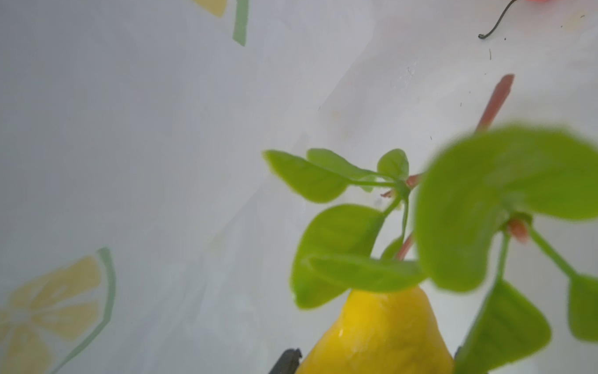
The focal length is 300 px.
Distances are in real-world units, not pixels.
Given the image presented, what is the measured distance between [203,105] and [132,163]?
0.295ft

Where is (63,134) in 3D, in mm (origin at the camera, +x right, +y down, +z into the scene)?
(-207, -44, 311)

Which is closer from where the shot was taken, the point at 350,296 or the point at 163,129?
the point at 350,296

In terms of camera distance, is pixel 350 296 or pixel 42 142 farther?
pixel 42 142

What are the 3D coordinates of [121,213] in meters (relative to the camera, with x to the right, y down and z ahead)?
(-0.182, 0.027, 0.351)

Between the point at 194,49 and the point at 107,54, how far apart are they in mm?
70

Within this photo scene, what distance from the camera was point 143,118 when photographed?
0.327 meters

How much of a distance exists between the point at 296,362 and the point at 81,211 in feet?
1.087

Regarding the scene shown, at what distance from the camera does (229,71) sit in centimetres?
32.9

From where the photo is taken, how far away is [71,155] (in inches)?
12.57

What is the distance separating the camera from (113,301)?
0.368 meters

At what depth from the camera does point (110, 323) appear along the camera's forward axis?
14.55 inches

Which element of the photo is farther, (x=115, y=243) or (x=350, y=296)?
(x=115, y=243)

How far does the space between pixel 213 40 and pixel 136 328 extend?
1.019 feet

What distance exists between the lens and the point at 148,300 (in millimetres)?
377

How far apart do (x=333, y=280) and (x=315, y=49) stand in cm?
26.4

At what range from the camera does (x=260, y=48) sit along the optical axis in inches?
12.45

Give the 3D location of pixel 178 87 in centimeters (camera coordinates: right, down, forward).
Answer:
(-11.6, -9.4, 32.6)

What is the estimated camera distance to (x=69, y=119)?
12.10 inches

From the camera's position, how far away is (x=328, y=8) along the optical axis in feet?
0.915

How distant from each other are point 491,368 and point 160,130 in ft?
1.120
